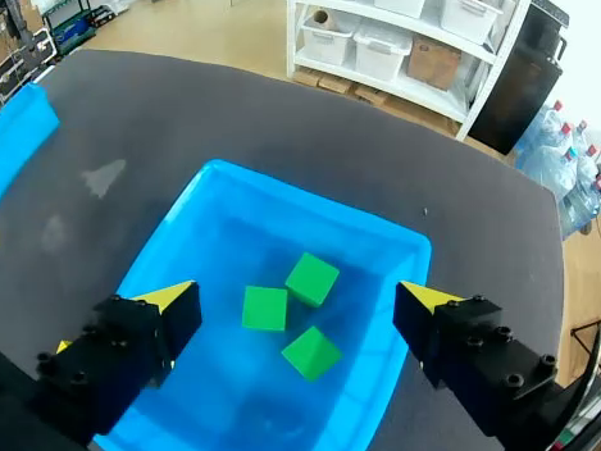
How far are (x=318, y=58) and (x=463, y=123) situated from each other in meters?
0.91

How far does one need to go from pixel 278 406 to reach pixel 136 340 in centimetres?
15.5

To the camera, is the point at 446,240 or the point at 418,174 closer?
the point at 446,240

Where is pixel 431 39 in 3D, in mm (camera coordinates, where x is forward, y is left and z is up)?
(1031, -679, 942)

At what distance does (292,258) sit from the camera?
22.9 cm

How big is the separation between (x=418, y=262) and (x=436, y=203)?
12.9cm

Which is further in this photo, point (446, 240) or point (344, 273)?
point (446, 240)

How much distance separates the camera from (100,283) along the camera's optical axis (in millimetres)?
212

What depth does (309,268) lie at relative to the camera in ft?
0.63

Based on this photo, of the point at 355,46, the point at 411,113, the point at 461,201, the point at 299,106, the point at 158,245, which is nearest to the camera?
the point at 158,245

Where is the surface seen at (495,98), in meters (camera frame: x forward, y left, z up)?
(1.032, -1.029, 0.635)

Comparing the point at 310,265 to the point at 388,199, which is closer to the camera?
the point at 310,265

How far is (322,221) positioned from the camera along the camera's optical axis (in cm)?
18.3

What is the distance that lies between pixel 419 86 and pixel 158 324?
1592 mm

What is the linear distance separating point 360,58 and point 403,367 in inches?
56.93

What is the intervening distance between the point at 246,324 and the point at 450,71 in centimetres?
155.4

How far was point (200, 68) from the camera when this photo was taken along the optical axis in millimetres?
368

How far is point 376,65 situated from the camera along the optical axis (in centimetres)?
120.9

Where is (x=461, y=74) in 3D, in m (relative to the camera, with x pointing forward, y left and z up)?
(1.225, -0.974, 0.873)

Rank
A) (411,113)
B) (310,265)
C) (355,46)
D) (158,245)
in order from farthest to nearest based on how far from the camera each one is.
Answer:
1. (411,113)
2. (355,46)
3. (310,265)
4. (158,245)

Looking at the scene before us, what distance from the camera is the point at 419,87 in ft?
4.11

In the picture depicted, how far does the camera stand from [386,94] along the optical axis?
137.9cm

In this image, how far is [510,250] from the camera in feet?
0.78
